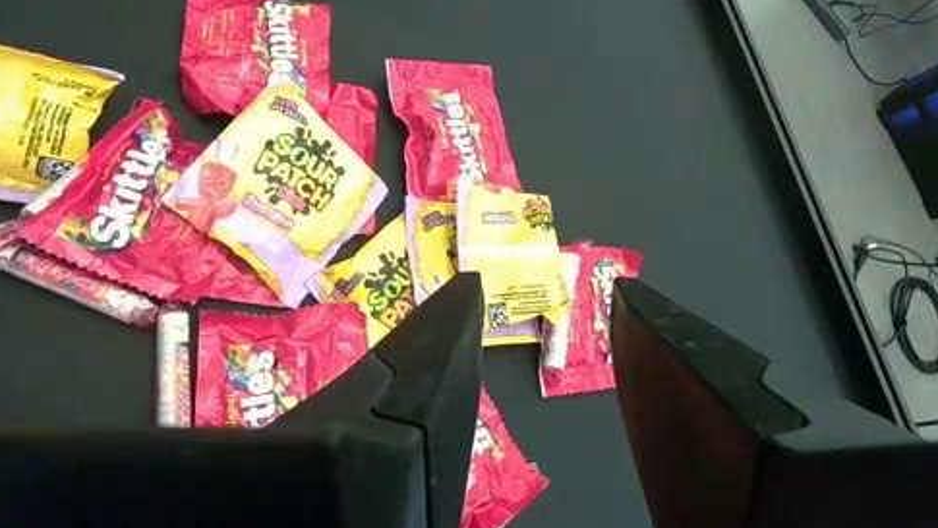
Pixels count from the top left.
(1) Exceeds 0.2 m in width: the yellow packet at 277,190? (yes/no)
Solution: no
(2) Tell me: the yellow packet at 277,190 or the red packet at 443,101, which is nearer the camera?
Solution: The yellow packet, it seems.
